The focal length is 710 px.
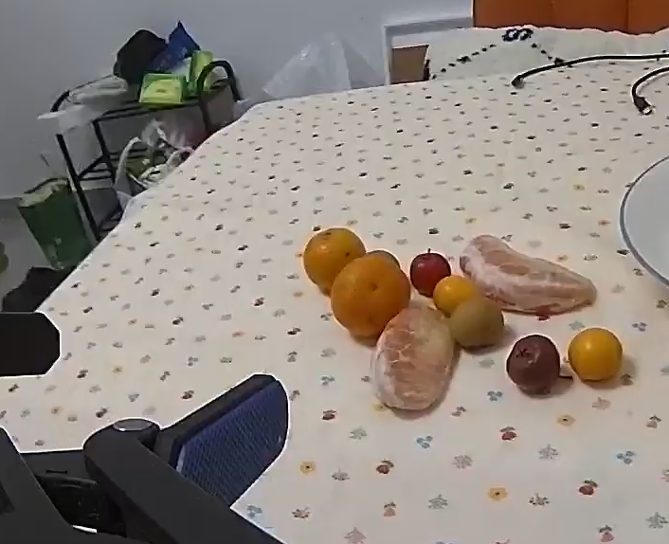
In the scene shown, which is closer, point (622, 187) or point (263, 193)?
point (622, 187)

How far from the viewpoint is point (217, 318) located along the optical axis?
446mm

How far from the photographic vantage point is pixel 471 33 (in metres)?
1.072

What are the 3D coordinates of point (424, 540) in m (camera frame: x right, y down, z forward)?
(0.031, 0.108, 0.268)

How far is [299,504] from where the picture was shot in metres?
0.302

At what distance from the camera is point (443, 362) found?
34.5cm

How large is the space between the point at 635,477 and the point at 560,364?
0.262 ft

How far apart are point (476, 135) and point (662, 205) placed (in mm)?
237

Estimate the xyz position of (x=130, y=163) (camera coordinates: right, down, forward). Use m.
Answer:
(-0.631, -0.312, 2.078)

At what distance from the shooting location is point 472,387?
335 millimetres

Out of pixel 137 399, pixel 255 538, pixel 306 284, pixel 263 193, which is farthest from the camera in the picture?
pixel 263 193

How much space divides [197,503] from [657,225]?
35.1 cm

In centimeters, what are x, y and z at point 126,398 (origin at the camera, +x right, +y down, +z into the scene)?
(-12.4, 7.4, 39.9)

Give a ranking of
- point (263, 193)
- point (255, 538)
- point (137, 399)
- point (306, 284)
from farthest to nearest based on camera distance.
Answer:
point (263, 193) > point (306, 284) > point (137, 399) > point (255, 538)

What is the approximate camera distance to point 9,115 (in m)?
2.574

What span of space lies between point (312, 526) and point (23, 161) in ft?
9.038

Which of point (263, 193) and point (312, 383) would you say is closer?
point (312, 383)

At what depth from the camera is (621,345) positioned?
0.328 meters

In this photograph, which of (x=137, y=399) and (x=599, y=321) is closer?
(x=599, y=321)

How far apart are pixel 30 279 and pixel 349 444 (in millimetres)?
2098

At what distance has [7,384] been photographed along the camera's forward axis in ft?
1.447

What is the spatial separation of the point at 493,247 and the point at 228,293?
17.7 centimetres

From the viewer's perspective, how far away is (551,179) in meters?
0.490
